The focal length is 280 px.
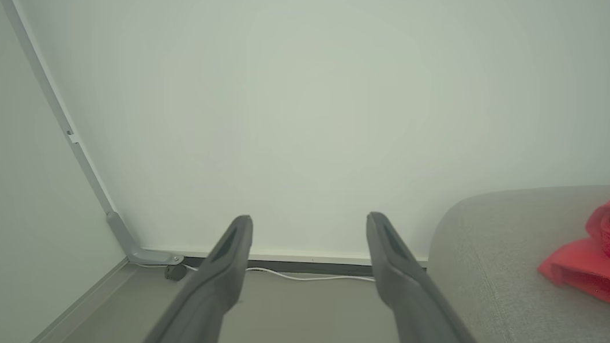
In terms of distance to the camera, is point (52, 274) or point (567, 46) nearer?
point (567, 46)

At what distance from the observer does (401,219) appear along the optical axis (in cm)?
73.6

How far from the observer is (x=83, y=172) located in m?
0.85

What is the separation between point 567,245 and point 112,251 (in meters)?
1.14

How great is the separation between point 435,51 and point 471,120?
0.16m

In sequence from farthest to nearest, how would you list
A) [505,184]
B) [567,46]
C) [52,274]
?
[52,274] → [505,184] → [567,46]

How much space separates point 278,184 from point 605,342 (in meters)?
0.66

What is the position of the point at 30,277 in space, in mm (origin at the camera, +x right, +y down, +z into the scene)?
(-716, 274, 684)

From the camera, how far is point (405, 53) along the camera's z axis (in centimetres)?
57.8

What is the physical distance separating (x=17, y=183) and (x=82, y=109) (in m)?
0.26

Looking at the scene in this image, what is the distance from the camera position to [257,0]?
0.60 meters

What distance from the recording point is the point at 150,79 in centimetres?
72.5

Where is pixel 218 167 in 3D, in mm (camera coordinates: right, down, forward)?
(-244, -12, 795)

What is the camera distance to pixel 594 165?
57.7 centimetres

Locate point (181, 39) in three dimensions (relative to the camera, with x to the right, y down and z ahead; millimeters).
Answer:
(-283, -302, 666)

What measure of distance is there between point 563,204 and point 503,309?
0.750 feet

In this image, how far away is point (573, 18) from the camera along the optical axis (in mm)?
481

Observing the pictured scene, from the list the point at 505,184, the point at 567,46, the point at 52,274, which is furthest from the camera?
the point at 52,274

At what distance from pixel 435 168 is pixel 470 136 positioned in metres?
0.10

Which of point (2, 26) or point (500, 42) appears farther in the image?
point (2, 26)

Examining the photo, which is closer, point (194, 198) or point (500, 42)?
point (500, 42)

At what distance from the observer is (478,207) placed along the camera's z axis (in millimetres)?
472

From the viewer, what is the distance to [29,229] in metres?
0.69
